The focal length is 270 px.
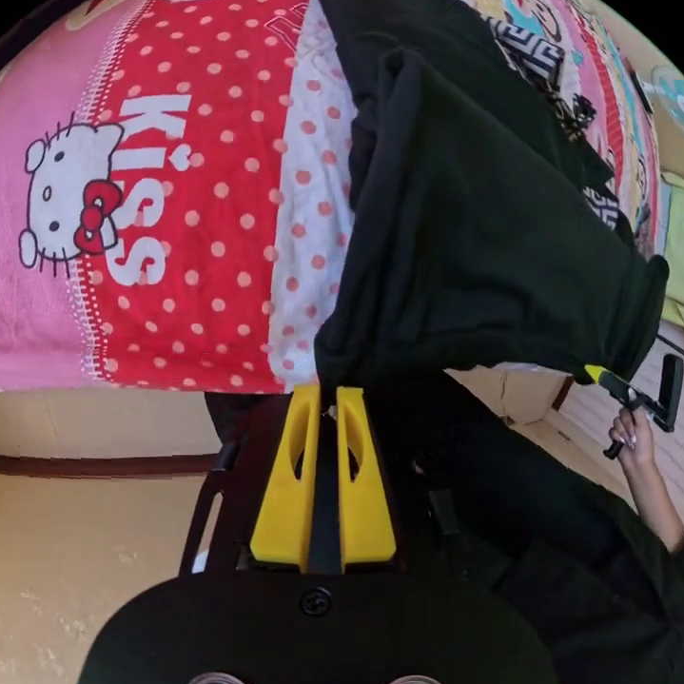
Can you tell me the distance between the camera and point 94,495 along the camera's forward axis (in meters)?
0.746

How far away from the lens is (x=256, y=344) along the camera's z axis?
205mm

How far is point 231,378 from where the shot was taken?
0.706 feet

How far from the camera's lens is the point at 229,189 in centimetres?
14.8

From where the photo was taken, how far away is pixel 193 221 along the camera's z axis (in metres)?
0.146

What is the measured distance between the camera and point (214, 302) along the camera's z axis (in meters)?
0.173

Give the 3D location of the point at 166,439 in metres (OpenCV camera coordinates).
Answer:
(-0.807, 0.415, 1.015)

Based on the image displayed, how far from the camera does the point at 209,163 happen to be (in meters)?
0.137

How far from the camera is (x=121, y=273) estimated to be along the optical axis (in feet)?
0.456

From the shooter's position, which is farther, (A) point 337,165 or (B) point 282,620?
(A) point 337,165

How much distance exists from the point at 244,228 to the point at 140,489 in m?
1.294

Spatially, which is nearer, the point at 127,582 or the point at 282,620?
the point at 282,620

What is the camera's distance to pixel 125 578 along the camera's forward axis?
0.486m

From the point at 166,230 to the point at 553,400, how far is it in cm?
298.8

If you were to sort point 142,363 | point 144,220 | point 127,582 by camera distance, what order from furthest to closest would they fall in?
point 127,582, point 142,363, point 144,220

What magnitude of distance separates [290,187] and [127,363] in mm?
181

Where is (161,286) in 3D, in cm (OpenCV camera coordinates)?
(-11.8, -4.1, 15.5)

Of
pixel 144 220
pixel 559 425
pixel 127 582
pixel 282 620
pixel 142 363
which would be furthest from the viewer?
pixel 559 425

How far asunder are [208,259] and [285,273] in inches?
2.06

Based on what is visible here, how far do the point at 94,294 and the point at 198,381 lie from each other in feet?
0.357

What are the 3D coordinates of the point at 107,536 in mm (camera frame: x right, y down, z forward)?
(-936, 711, 607)

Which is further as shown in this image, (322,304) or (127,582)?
(127,582)

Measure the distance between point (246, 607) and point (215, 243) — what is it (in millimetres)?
180
